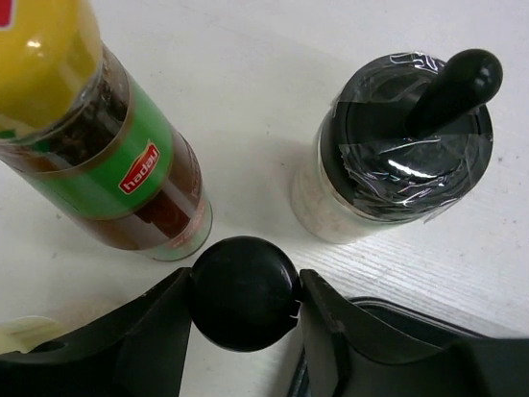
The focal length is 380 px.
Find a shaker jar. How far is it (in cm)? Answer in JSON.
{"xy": [50, 101], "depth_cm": 5.8}
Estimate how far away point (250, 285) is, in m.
0.135
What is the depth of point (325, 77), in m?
0.258
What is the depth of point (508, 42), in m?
0.271
